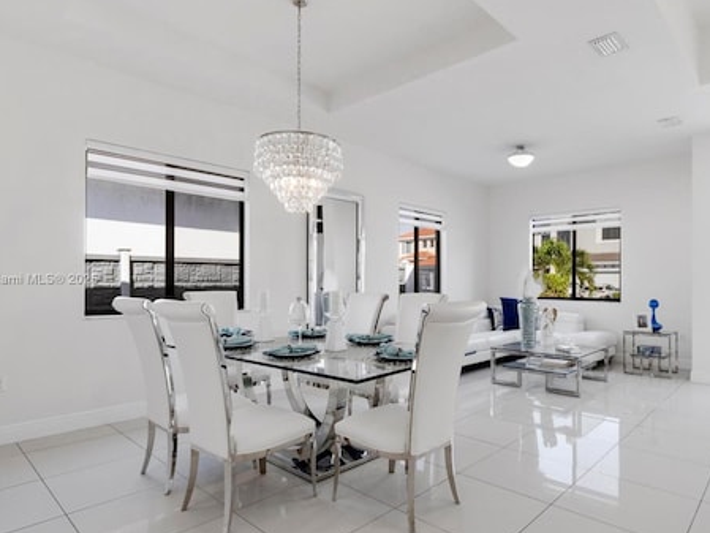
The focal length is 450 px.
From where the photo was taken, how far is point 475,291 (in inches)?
300

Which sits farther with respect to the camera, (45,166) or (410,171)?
(410,171)

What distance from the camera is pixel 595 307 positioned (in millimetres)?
6475

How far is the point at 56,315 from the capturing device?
375 cm

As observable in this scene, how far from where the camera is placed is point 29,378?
3622 millimetres

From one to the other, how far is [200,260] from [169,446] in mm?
2382

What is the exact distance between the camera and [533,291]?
5027 millimetres

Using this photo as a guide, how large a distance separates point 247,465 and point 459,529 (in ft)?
4.82

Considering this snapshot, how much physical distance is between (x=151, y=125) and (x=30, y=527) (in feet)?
10.3

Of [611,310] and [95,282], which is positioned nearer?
[95,282]

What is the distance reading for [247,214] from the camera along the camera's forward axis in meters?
4.82

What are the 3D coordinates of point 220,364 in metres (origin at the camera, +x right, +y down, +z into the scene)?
(-0.60, 0.45, 2.15)

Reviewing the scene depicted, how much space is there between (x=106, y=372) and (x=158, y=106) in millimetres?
2332

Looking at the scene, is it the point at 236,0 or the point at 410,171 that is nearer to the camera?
the point at 236,0

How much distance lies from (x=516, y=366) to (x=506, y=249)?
3131 mm

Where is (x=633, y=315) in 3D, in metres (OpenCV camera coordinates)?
(3.99, 0.70, 6.08)

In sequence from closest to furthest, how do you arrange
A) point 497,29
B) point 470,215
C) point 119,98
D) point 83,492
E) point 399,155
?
point 83,492
point 497,29
point 119,98
point 399,155
point 470,215

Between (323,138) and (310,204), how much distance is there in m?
0.51

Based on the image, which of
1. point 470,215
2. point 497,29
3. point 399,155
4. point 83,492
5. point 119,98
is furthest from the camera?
point 470,215

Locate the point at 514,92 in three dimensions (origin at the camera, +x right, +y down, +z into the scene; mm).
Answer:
(1444, -1555, 3976)

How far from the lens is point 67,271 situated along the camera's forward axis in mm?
3809

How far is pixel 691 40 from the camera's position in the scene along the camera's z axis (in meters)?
3.38

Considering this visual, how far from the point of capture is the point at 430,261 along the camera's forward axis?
7303 mm
